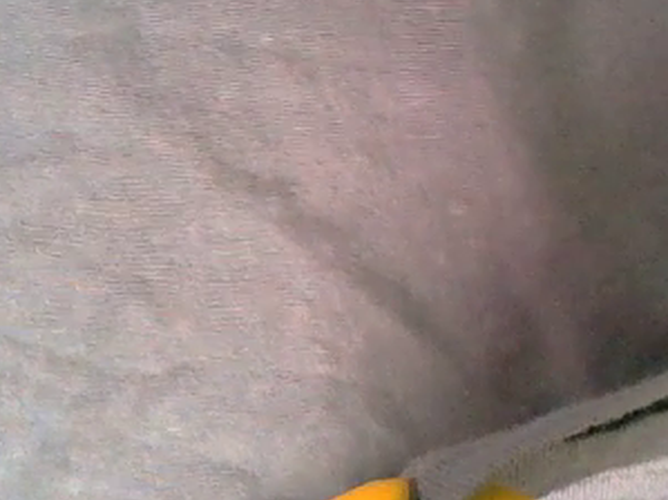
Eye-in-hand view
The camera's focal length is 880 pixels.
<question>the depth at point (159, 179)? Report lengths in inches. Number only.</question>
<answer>6.3</answer>
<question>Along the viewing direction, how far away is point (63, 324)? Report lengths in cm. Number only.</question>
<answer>18.2</answer>
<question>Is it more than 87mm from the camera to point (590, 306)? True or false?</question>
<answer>true</answer>
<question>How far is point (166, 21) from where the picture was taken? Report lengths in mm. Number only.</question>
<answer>147</answer>
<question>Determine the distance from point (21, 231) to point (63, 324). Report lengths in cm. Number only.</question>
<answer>2.1</answer>
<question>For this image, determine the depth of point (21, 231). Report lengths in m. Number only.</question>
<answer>0.176</answer>
